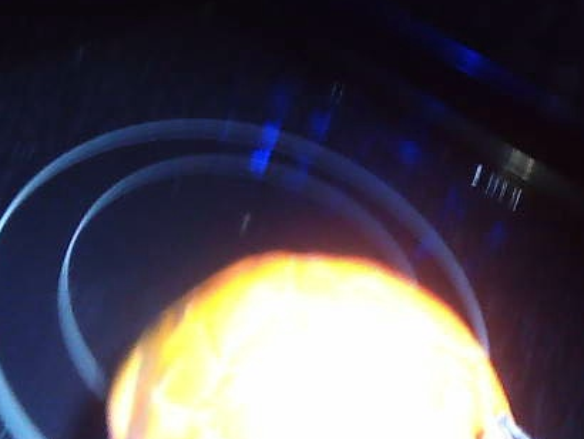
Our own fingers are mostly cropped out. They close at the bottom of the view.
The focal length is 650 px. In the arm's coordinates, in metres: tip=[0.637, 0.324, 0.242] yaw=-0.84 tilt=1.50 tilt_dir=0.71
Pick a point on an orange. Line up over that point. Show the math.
Orange: at (306, 396)
Going straight down, the gripper lands at: (229, 432)
Gap right in the picture ≈ 0.010 m
Gap up in the picture ≈ 0.006 m
Picture right, in the arm's axes = (cos(yaw), sin(yaw)) = (cos(-0.84), sin(-0.84)) = (0.667, -0.745)
Picture up, in the arm's axes = (-sin(yaw), cos(yaw)) = (0.745, 0.667)
Move = gap right · picture right + gap up · picture up = 0.010 · (0.667, -0.745) + 0.006 · (0.745, 0.667) = (0.011, -0.003) m
New position = tip + move = (0.637, 0.324) + (0.011, -0.003) = (0.648, 0.321) m
Length of the move = √(0.011² + (-0.003)²) = 0.011 m
Lined up before the move (within 0.02 m)? 0.011 < 0.02, so yes
